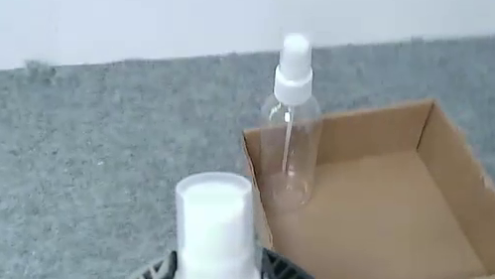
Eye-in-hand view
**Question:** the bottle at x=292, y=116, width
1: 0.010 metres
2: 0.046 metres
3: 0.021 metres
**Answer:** 2

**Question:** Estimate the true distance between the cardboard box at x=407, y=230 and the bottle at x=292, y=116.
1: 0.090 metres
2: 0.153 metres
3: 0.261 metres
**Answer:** 2

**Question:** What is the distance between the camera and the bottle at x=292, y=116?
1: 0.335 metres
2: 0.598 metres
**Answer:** 1

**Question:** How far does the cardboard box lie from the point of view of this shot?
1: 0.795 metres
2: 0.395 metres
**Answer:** 2

